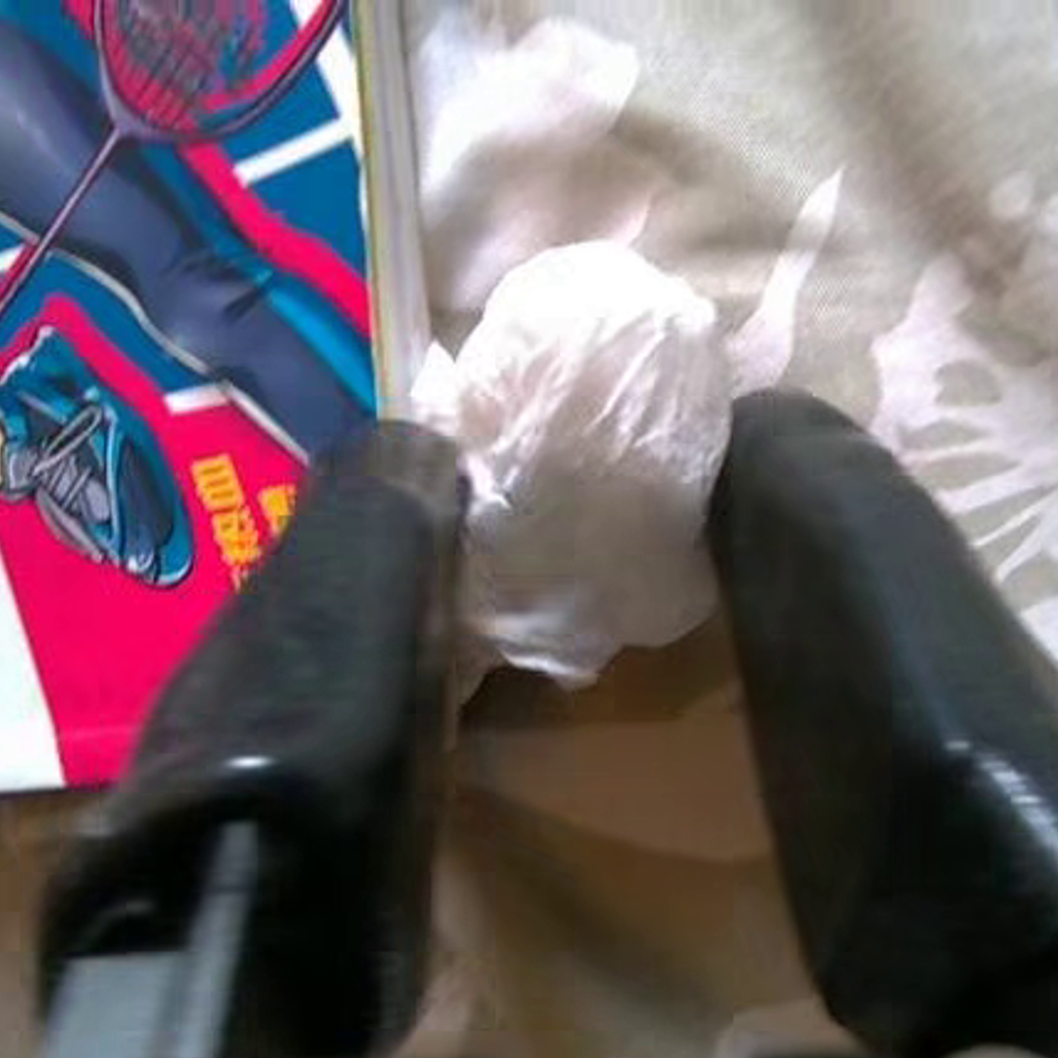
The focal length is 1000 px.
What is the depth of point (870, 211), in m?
0.095
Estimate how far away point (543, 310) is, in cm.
9.2
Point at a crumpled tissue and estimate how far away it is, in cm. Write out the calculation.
Location: (585, 444)
Endpoints: (552, 252), (616, 656)
Size in pixels = sqrt((616 - 552)**2 + (656 - 252)**2) = 409 px
Actual size ~ 4.0 cm
Distance = focal length * actual size / size in pixels = 1000 * 4.0 / 409 = 9.8 cm
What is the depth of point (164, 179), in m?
0.106
